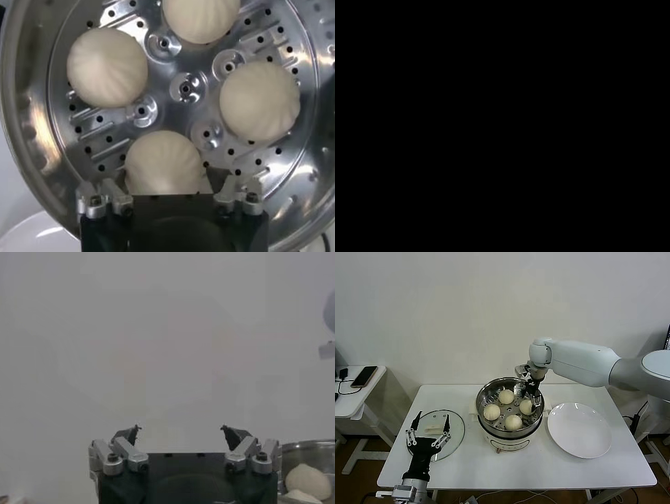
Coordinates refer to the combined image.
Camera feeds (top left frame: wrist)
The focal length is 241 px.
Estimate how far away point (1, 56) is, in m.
0.177
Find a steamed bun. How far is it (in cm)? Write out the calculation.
Pixel: (106, 67)
Opposite edges: (67, 67), (147, 67)
Size in the image = 147 − 67 = 80 px
True size ≈ 7.3 cm
Distance = focal length × true size / size in the image = 241 × 7.3 / 80 = 22.0 cm
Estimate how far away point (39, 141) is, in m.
0.213
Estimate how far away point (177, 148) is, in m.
0.237
